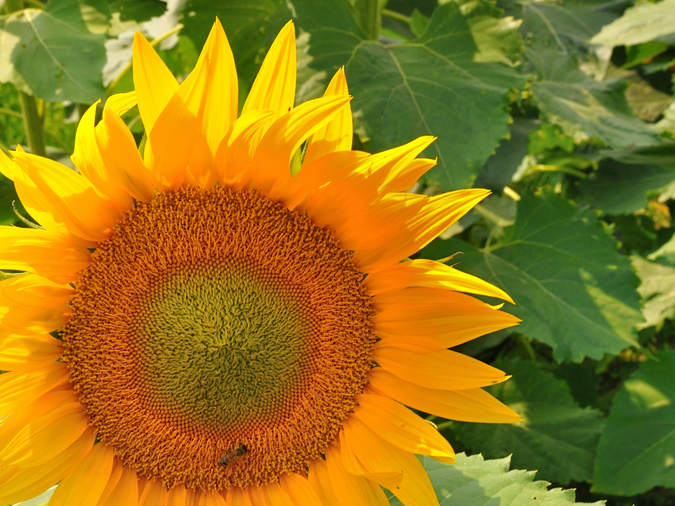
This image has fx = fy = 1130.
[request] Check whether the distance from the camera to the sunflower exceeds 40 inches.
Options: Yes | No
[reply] No
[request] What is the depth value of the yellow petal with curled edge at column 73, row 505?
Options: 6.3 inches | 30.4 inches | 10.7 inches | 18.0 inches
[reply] 18.0 inches
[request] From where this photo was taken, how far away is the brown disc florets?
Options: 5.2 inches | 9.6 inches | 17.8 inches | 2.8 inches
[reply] 17.8 inches
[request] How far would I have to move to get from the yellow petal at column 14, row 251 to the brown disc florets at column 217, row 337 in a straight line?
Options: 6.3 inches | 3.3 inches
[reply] 3.3 inches
